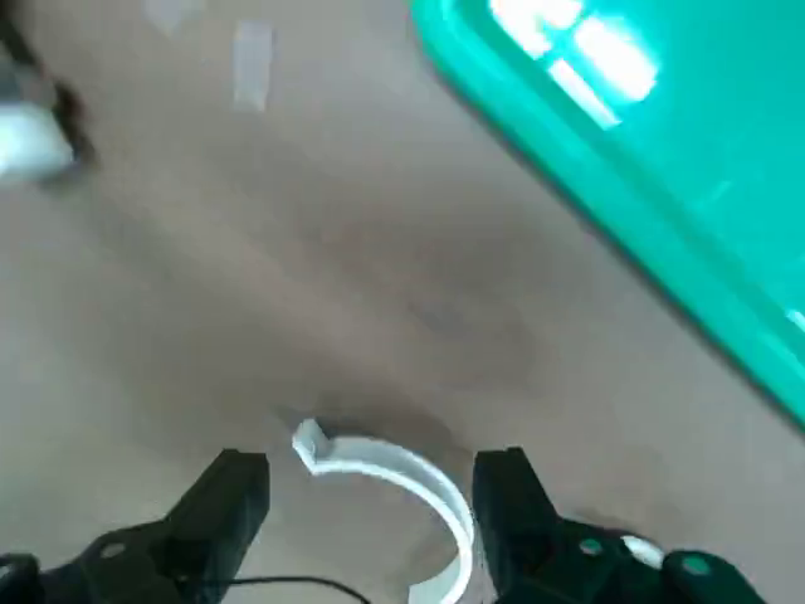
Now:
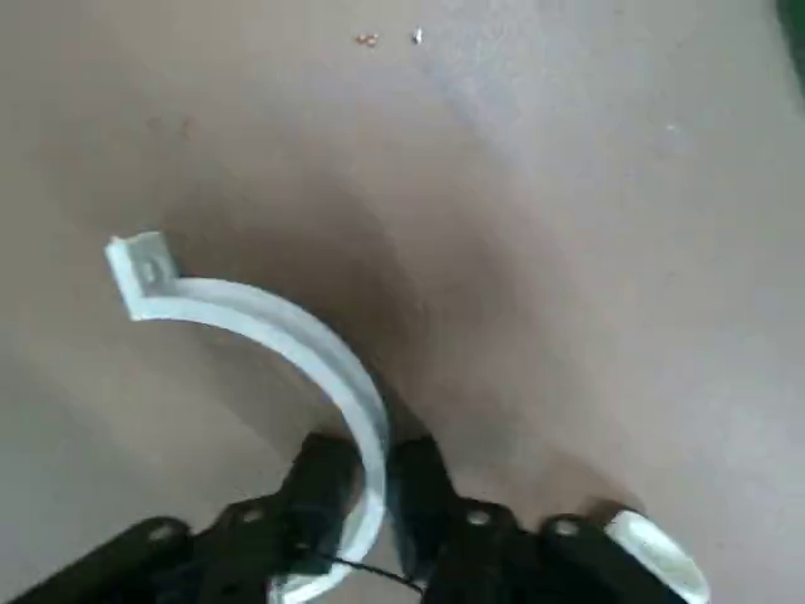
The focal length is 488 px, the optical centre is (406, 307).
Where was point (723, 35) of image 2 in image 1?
[577, 266]
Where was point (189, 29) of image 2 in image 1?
[291, 322]
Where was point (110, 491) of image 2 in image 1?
[301, 555]
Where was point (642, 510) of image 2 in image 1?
[631, 531]
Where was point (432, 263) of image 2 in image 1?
[448, 410]
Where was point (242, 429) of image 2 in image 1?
[366, 512]
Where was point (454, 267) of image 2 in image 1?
[462, 409]
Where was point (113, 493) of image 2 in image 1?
[303, 556]
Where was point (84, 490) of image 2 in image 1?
[287, 556]
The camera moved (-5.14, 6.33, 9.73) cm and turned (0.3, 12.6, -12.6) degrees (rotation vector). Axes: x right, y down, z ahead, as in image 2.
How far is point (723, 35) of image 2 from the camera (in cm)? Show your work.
Match in image 1: (577, 266)
Lens distortion: small
Without the rotation = (577, 266) rotated by (-0.3, -12.6, 12.6) degrees = (468, 296)
Parallax in y = 296 − 35 = 261 px
Pixels from centre = 296 − 307 = -11 px
Depth = (focal length × move down − pixels from centre × move ahead) ÷ parallax = (488 × 6.33 − (-11) × 9.73) ÷ 261 = (3089.04 − (-107.03)) ÷ 261 = 3196.07 ÷ 261 = 12.2 cm
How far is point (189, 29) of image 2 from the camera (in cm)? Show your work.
Match in image 1: (291, 322)
Lens distortion: small
Without the rotation = (291, 322) rotated by (-0.3, -12.6, 12.6) degrees = (169, 286)
Parallax in y = 286 − 29 = 257 px
Pixels from centre = 286 − 307 = -21 px
Depth = (focal length × move down − pixels from centre × move ahead) ÷ parallax = (488 × 6.33 − (-21) × 9.73) ÷ 257 = (3089.04 − (-204.33)) ÷ 257 = 3293.37 ÷ 257 = 12.8 cm
